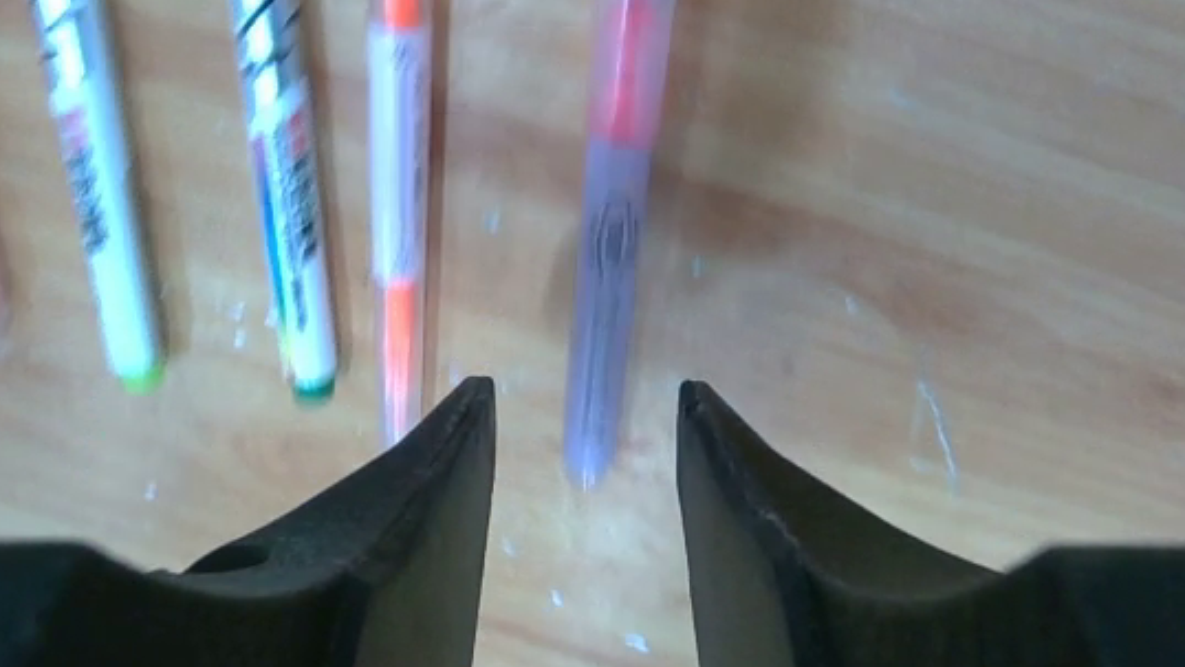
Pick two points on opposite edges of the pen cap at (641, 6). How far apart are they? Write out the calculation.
True span ≈ 1.2 cm
Endpoints: (594, 0), (673, 11)
Span in the image = √((673 − 594)² + (11 − 0)²) = 80 px
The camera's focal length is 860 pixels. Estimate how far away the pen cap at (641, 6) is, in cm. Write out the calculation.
Distance = focal length × true span ÷ span in the image = 860 × 1.2 ÷ 80 = 12.9 cm
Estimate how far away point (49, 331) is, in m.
0.19
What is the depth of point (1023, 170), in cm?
14.1
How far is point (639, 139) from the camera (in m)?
0.14
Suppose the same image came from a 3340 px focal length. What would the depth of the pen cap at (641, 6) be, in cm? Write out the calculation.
Distance = focal length × true span ÷ span in the image = 3340 × 1.2 ÷ 80 = 50.1 cm
